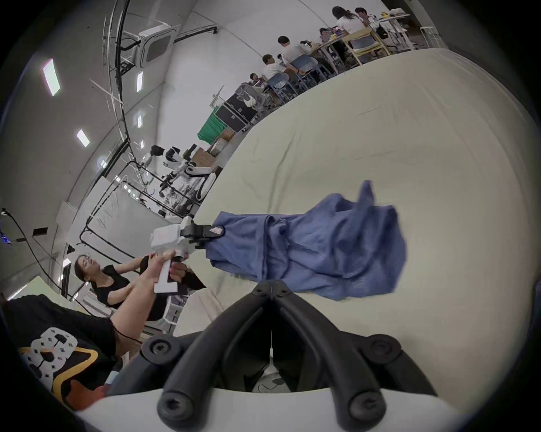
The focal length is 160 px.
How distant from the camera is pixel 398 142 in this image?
264 mm

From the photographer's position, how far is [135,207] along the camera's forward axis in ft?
5.298

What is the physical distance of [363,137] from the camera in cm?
35.5

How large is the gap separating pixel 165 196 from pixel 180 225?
556.7 cm

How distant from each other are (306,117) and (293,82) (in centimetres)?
324.5

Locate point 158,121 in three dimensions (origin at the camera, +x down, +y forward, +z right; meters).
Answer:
(-6.618, 8.138, -7.819)

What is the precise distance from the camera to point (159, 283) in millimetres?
315

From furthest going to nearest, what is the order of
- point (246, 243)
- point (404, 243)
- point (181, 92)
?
point (181, 92) → point (246, 243) → point (404, 243)

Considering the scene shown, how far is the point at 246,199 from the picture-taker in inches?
25.85

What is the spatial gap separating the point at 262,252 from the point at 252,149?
88.9 centimetres

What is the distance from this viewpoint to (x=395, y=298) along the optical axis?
0.527ft

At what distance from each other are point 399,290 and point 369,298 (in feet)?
0.158

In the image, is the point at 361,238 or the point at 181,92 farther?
the point at 181,92

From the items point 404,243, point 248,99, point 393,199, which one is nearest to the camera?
point 404,243

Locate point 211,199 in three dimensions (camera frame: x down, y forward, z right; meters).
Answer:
(-0.122, 1.104, -0.422)

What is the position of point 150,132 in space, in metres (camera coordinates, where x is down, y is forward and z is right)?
(-5.486, 7.640, -7.868)

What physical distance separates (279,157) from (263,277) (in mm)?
503

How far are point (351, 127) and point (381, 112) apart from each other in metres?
0.116

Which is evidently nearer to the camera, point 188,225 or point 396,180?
point 396,180

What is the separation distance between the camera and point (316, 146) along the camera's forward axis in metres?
0.491

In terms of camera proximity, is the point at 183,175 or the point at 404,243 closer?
the point at 404,243

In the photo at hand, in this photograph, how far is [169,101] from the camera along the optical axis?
6806 mm

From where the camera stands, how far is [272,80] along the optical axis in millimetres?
2633
